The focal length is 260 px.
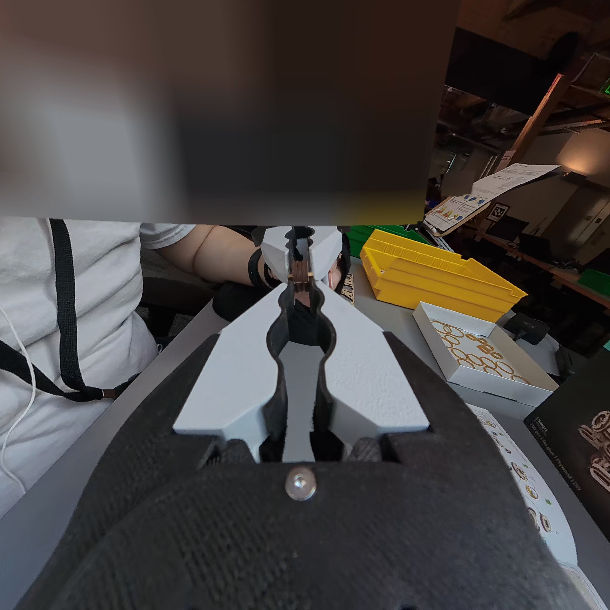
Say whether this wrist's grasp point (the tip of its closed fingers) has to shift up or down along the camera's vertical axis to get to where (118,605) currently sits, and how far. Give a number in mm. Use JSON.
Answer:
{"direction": "down", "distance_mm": 57}

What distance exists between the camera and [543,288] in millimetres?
2033

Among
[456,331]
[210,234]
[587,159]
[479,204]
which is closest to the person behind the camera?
[210,234]

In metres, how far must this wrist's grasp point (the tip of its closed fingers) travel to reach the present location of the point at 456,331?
0.475

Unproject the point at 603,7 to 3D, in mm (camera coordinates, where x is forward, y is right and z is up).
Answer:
(3158, 3679, 3668)

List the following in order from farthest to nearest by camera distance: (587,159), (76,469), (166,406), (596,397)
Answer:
1. (587,159)
2. (596,397)
3. (76,469)
4. (166,406)

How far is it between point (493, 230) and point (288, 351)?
537.2 cm

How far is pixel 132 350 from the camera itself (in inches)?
11.21

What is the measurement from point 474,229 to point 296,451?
4028 mm

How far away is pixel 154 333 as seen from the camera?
562 mm

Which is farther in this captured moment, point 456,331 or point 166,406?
point 456,331

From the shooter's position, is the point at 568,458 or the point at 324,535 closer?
the point at 324,535

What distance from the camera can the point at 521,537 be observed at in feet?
0.152

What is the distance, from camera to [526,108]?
12.986 ft

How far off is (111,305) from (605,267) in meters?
3.983

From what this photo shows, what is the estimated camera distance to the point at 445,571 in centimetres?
4.0

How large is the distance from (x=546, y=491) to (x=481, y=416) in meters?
0.089

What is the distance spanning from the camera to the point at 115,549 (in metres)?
0.042

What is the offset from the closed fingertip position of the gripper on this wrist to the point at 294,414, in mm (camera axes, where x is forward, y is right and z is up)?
(101, -9, -122)

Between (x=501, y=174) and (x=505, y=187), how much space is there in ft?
0.623

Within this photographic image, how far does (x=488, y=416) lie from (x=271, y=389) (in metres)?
0.371

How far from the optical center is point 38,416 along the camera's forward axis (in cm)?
19.3

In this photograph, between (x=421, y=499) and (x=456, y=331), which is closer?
(x=421, y=499)

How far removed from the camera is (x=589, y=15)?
331.2 cm

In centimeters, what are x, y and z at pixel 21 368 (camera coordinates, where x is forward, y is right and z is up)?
(17.1, -18.9, -4.2)

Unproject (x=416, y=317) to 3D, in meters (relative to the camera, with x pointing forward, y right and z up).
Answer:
(0.507, 0.220, -0.024)

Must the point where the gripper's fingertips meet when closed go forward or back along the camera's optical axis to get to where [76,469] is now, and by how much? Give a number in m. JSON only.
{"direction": "forward", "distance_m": 0.019}
